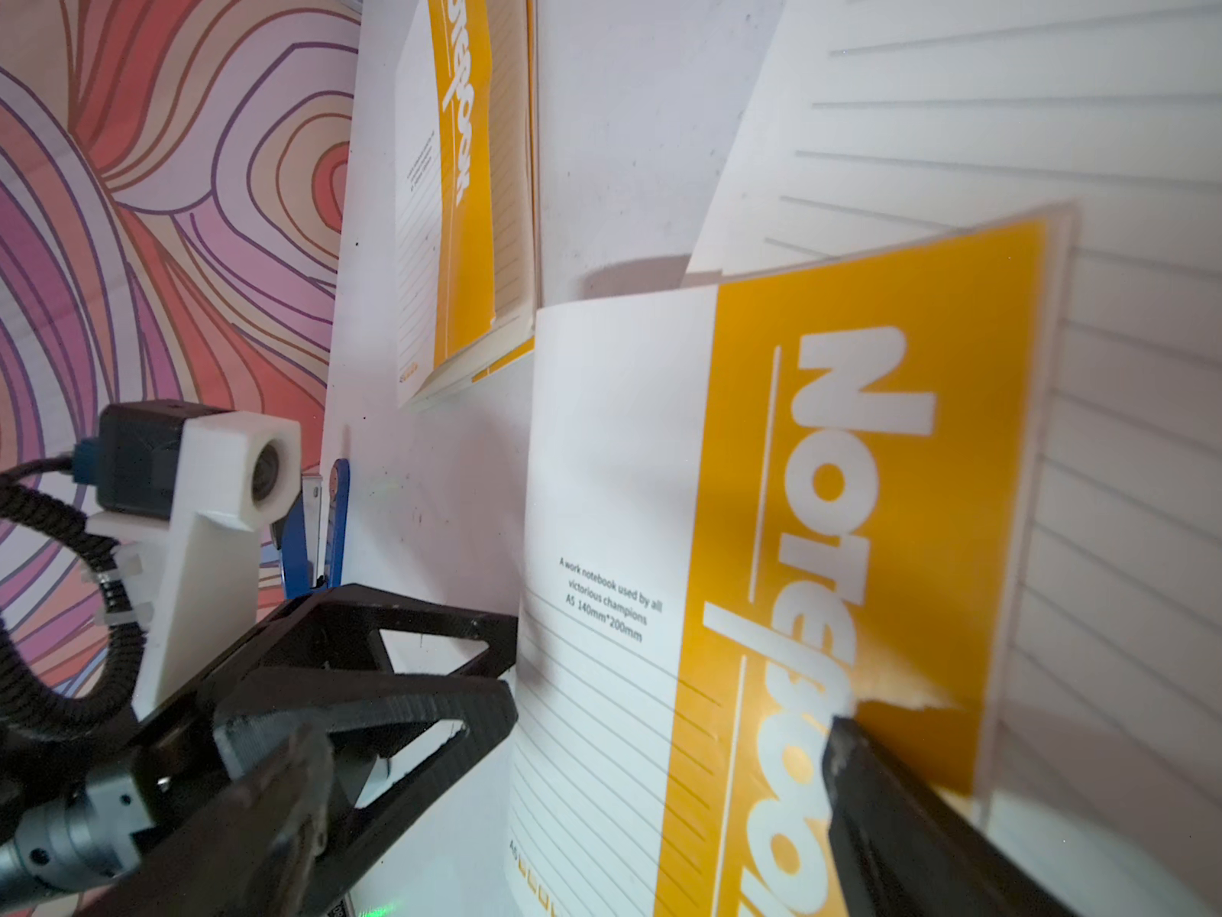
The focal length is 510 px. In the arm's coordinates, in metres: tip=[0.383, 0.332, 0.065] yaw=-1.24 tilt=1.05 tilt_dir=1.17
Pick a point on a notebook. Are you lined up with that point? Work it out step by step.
Notebook: pixel (929, 116)
Spot straight below the gripper: (739, 706)
Gap right in the picture ≈ 0.051 m
Gap up in the picture ≈ 0.109 m
Picture right, in the arm's axes = (cos(yaw), sin(yaw)) = (cos(-1.24), sin(-1.24)) = (0.325, -0.946)
Picture up, in the arm's axes = (-sin(yaw), cos(yaw)) = (0.946, 0.325)
Move = gap right × picture right + gap up × picture up = 0.051 × (0.325, -0.946) + 0.109 × (0.946, 0.325) = (0.120, -0.013) m
New position = tip + move = (0.383, 0.332) + (0.120, -0.013) = (0.503, 0.319) m
Length of the move = √(0.120² + (-0.013)²) = 0.121 m
Lined up (within 0.02 m)? 0.121 ≥ 0.02, so no
